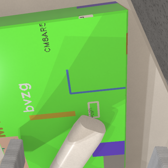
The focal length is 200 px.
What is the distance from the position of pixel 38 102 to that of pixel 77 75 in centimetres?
2.4

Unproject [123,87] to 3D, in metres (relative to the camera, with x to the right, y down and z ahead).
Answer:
(0.018, 0.002, 0.092)

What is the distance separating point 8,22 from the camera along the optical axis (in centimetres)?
8.1

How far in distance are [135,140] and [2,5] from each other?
0.407 ft

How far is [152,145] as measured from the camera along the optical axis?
150 mm

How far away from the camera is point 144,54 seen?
0.113m

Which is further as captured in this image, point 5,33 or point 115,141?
point 115,141

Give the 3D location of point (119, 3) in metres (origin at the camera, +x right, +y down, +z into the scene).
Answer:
(0.017, -0.040, 0.099)

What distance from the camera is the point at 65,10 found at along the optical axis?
90mm

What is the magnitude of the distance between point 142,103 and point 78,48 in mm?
69

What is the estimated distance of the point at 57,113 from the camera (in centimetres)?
9.8

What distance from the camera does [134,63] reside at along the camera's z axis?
0.116m

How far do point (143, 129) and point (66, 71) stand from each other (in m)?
0.084

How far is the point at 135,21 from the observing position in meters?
0.104

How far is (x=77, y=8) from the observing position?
0.297ft
